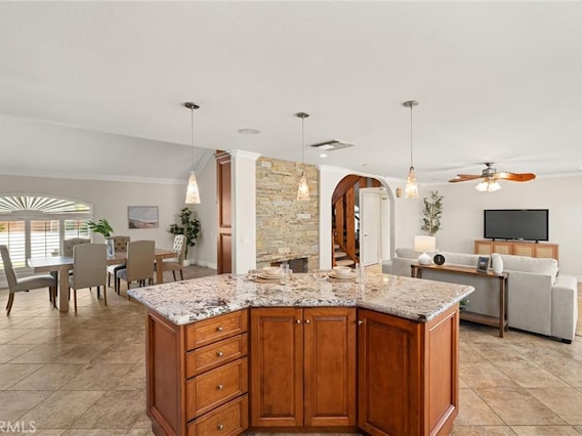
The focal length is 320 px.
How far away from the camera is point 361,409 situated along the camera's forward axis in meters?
2.06

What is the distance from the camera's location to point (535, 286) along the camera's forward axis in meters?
3.76

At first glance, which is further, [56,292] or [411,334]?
[56,292]

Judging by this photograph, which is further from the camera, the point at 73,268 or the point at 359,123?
the point at 73,268

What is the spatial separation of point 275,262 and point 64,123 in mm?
3504

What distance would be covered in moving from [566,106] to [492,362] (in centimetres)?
253

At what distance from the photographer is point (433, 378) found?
6.25 ft

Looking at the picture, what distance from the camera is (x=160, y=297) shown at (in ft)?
7.15

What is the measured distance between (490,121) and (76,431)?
4.45 meters

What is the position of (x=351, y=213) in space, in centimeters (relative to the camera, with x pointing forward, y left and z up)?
(880, -170, 13)

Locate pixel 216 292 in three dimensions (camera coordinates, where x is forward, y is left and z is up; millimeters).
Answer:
(2320, 538, -539)

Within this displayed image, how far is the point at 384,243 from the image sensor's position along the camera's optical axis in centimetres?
948

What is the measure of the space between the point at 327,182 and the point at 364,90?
12.9 ft

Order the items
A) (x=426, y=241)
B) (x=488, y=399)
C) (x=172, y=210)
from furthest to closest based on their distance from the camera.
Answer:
(x=172, y=210)
(x=426, y=241)
(x=488, y=399)

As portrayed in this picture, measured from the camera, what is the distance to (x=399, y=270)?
16.6ft

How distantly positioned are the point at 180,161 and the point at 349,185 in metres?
4.40

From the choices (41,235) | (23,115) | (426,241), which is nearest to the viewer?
(23,115)

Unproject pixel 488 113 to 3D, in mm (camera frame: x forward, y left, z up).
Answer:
(3004, -1889, 1006)

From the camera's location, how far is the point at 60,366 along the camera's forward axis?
3.17m

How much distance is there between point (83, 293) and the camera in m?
6.15

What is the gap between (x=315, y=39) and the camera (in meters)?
1.76

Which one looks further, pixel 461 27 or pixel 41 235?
pixel 41 235

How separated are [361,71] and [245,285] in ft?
5.88
